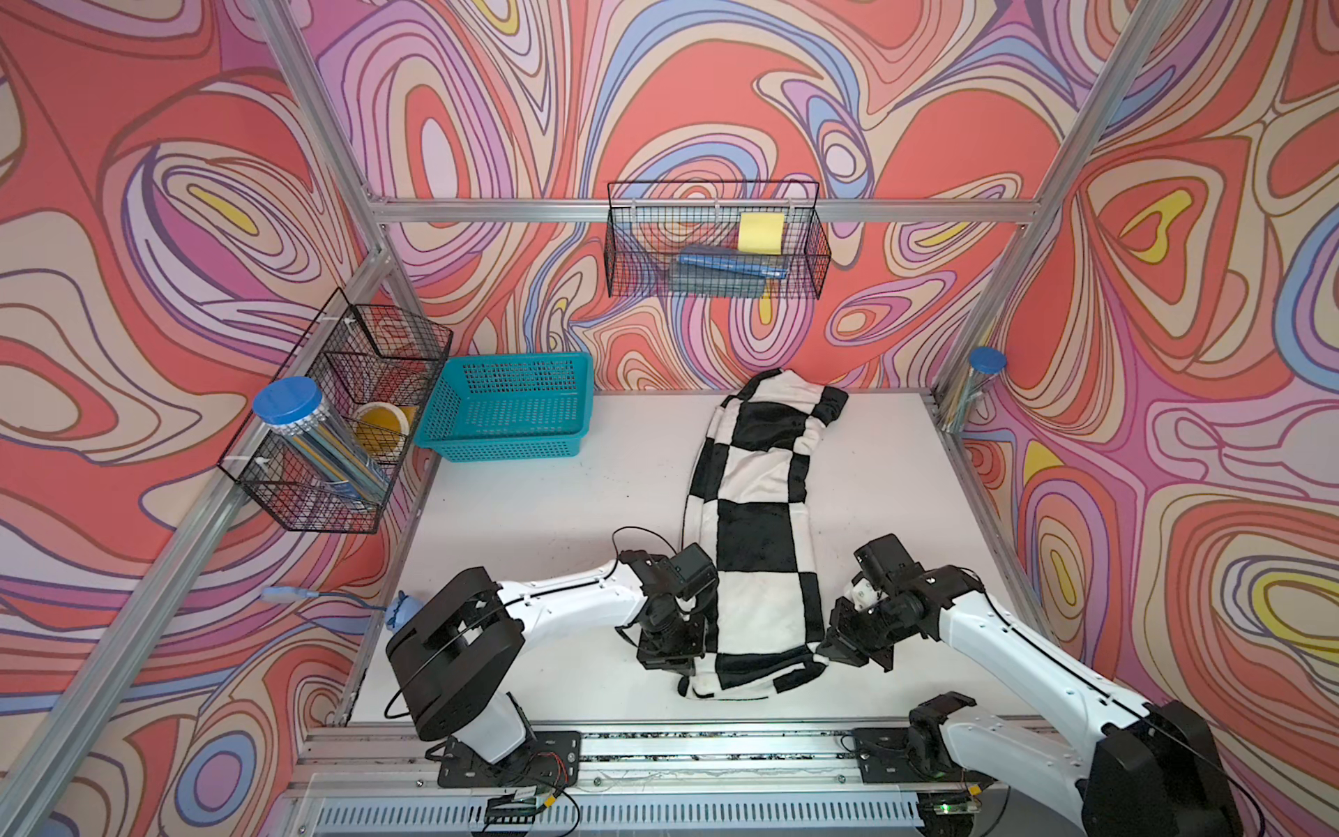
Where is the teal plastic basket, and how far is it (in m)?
(547, 411), 1.194 m
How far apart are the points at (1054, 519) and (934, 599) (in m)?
0.494
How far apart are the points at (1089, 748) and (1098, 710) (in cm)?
3.2
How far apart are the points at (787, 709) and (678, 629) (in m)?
0.243
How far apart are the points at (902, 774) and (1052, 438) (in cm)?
61.5
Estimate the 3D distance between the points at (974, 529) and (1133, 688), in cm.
32.5
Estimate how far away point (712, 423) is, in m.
1.154
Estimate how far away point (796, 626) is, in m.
0.861
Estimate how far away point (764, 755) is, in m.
0.763
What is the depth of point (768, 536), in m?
0.968
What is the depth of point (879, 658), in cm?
72.2
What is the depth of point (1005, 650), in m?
0.514
